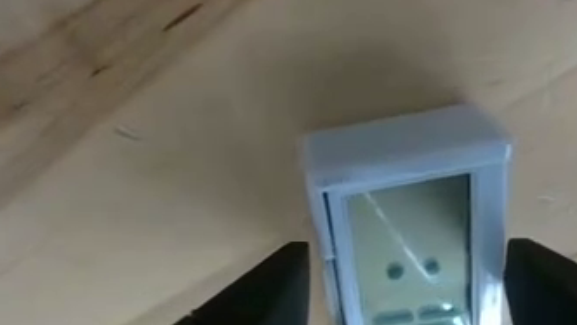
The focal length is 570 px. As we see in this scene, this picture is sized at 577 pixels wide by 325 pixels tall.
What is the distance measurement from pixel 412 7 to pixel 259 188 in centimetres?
4.3

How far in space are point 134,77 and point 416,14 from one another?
0.160 ft

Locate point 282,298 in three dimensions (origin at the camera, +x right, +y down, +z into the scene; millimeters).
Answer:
(-1, 20, 82)

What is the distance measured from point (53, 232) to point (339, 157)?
0.055 metres

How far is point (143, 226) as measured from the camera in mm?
112

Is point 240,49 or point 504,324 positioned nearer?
point 240,49

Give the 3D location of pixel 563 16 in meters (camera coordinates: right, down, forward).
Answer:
(0.050, -0.027, 0.099)

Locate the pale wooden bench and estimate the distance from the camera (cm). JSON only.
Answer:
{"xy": [42, 73], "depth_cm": 9.8}

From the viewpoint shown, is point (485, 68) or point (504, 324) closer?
point (485, 68)

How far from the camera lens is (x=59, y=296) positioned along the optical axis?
0.383 ft

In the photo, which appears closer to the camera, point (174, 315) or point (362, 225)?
point (362, 225)

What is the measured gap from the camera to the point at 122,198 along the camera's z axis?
10.9cm

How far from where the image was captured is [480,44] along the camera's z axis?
0.100 meters

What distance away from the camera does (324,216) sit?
0.098 meters

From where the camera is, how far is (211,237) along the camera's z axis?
4.47 inches

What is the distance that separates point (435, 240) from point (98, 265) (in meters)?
0.065

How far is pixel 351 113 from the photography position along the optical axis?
0.342 feet

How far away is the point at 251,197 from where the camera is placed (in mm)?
110
